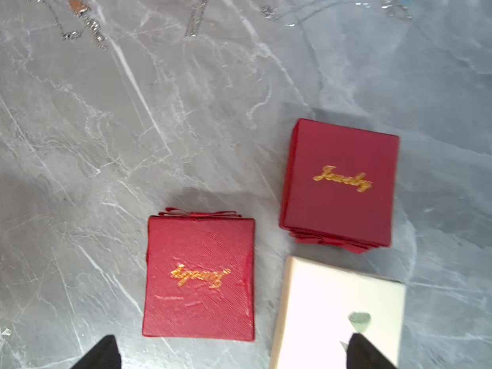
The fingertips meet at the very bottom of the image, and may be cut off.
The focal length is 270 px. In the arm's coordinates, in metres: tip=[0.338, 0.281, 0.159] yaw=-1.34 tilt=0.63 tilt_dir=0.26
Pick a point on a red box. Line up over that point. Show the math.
Red box: pixel (199, 277)
Going straight down, the gripper lands at: (237, 295)
Error right in the image ~ -0.029 m
Error up in the image ~ 0.012 m
Image right, in the arm's axes = (cos(yaw), sin(yaw)) = (cos(-1.34), sin(-1.34)) = (0.229, -0.973)
Image up, in the arm's axes = (-sin(yaw), cos(yaw)) = (0.973, 0.229)
Move = error right * image right + error up * image up = -0.029 * (0.229, -0.973) + 0.012 * (0.973, 0.229) = (0.005, 0.031) m
Goal = tip + move = (0.338, 0.281) + (0.005, 0.031) = (0.343, 0.312) m
Distance to move = sqrt(0.005**2 + 0.031**2) = 0.031 m
Lined up before moving (within 0.02 m)? 0.031 >= 0.02, so no
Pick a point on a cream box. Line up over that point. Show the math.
Cream box: pixel (333, 327)
Going straight down, the gripper lands at: (237, 295)
Error right in the image ~ 0.071 m
Error up in the image ~ -0.021 m
Image right, in the arm's axes = (cos(yaw), sin(yaw)) = (cos(-1.34), sin(-1.34)) = (0.229, -0.973)
Image up, in the arm's axes = (-sin(yaw), cos(yaw)) = (0.973, 0.229)
Move = error right * image right + error up * image up = 0.071 * (0.229, -0.973) + (-0.021) * (0.973, 0.229) = (-0.004, -0.074) m
Goal = tip + move = (0.338, 0.281) + (-0.004, -0.074) = (0.334, 0.207) m
Distance to move = sqrt((-0.004)**2 + (-0.074)**2) = 0.074 m
Lined up before moving (within 0.02 m)? 0.074 >= 0.02, so no
